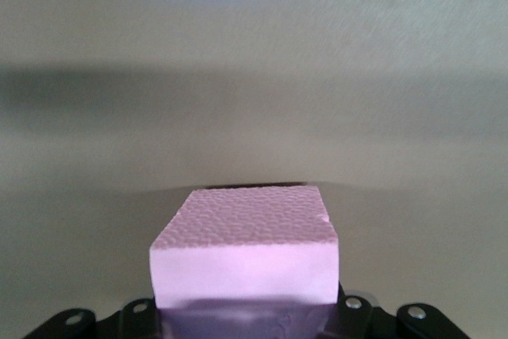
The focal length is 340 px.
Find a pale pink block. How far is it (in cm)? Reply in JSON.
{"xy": [260, 243], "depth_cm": 9.8}
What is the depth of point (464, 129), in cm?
16.5
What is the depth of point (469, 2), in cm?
14.6
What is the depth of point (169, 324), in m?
0.102
